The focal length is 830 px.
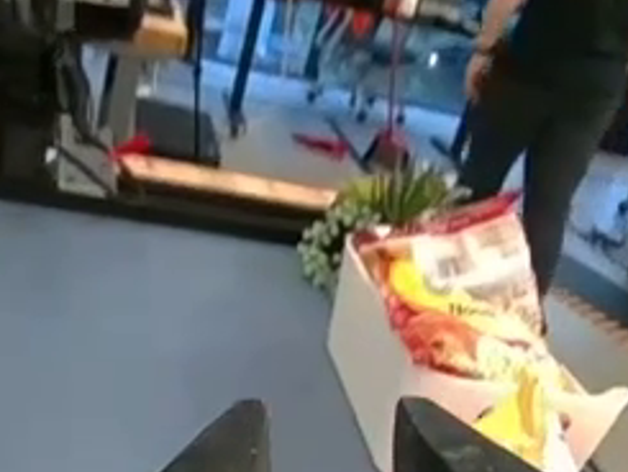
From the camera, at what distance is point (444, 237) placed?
1.956ft

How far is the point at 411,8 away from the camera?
3.610 meters

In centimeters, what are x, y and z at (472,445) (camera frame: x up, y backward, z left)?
(-2.2, -8.9, -1.7)

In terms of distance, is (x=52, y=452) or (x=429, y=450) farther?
(x=52, y=452)

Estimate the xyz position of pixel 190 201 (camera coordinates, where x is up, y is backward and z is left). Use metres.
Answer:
(0.030, -0.742, 0.110)

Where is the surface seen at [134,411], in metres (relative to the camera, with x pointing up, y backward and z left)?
(-0.097, -0.449, 0.099)

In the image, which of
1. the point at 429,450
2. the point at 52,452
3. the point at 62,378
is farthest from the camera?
the point at 62,378

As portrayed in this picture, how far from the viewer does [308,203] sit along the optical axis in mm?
777

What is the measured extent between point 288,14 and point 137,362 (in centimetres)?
319.5

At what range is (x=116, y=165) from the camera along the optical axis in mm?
736

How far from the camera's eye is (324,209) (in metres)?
0.781

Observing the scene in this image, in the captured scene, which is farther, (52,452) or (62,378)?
(62,378)

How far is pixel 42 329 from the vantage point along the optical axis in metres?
0.499

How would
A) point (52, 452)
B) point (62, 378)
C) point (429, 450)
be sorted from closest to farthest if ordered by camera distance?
point (429, 450) < point (52, 452) < point (62, 378)

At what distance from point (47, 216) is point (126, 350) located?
0.194m

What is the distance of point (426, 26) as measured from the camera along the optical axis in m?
3.656

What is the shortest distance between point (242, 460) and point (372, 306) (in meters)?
0.448

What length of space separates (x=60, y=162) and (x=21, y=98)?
0.064 meters

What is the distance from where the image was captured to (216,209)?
74.6 cm

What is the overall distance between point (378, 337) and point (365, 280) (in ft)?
0.164

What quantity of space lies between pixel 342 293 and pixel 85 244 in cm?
19.7

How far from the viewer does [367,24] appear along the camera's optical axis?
3611 millimetres
